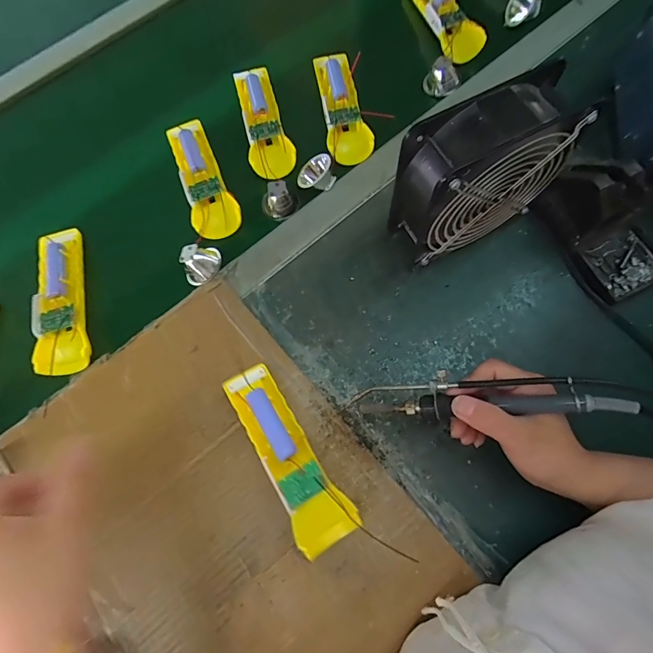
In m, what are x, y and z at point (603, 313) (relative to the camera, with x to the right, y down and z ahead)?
(0.259, -0.012, 0.380)

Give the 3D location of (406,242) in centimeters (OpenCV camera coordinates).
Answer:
(8.3, -8.7, 42.1)

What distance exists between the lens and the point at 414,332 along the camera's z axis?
0.396m

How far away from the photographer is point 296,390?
37.9cm

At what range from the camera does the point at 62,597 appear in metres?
0.217

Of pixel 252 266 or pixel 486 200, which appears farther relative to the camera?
pixel 252 266

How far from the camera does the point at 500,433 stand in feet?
0.967

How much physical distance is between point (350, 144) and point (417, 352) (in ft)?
0.788

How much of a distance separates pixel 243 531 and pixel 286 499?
0.059m

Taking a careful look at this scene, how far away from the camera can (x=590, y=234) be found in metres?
0.376

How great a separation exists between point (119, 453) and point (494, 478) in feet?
1.086

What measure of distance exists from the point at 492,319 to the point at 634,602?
0.237m

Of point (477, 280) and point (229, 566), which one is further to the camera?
point (477, 280)

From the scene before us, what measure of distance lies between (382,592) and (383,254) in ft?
0.999

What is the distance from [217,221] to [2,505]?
0.296 metres

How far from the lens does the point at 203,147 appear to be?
1.469 feet

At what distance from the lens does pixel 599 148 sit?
1.334ft

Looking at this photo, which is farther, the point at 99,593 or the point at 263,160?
the point at 263,160

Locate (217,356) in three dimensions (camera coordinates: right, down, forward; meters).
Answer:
(-0.105, 0.029, 0.392)

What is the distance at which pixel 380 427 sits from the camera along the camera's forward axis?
37.4 cm

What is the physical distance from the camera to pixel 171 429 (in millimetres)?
377
